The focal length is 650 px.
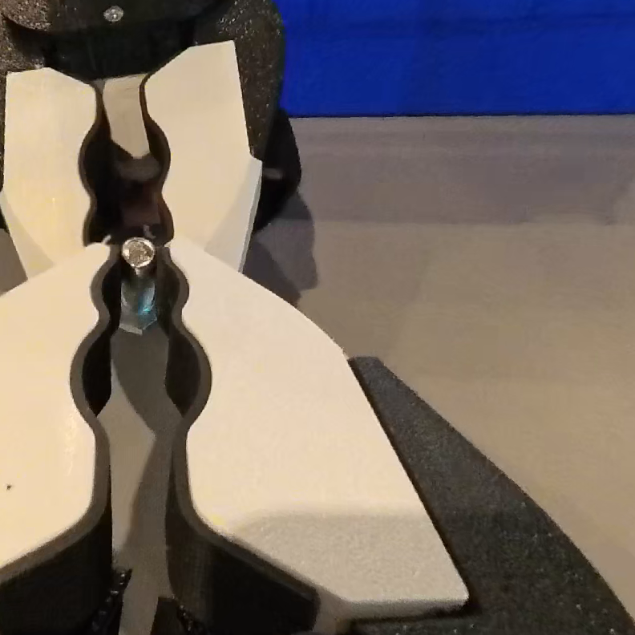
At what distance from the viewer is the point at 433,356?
243mm

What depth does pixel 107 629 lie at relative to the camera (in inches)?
6.43

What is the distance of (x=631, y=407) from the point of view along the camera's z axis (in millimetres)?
238

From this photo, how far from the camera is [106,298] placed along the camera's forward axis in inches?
4.17

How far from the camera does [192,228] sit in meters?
0.155

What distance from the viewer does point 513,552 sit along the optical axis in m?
0.075

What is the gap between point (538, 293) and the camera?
26.9cm
